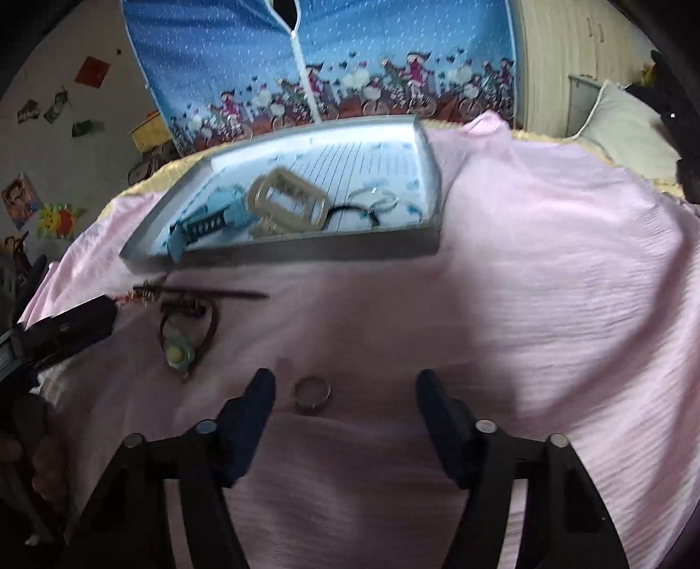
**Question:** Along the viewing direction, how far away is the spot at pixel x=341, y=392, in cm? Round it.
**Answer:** 13 centimeters

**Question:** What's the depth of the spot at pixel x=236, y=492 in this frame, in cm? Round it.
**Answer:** 10 centimeters

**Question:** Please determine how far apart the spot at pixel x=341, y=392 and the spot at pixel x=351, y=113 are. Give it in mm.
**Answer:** 999 millimeters

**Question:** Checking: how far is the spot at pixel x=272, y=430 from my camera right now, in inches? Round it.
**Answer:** 5 inches

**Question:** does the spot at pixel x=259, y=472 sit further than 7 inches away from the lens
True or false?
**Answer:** False

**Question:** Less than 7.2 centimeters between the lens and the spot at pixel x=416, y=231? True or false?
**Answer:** False

